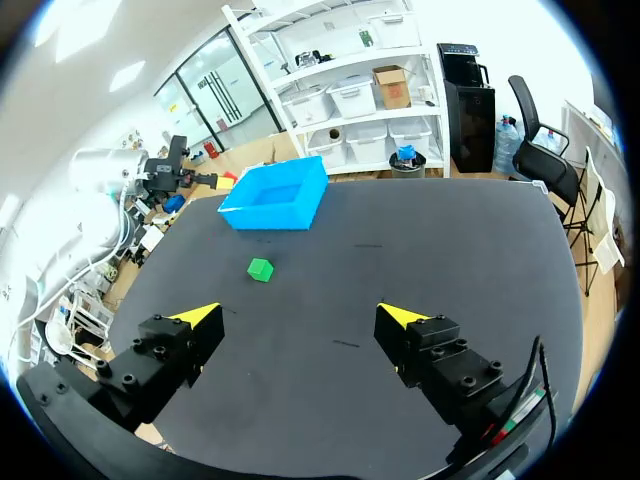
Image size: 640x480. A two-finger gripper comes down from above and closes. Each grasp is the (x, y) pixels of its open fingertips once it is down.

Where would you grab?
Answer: [[252, 288], [273, 257]]

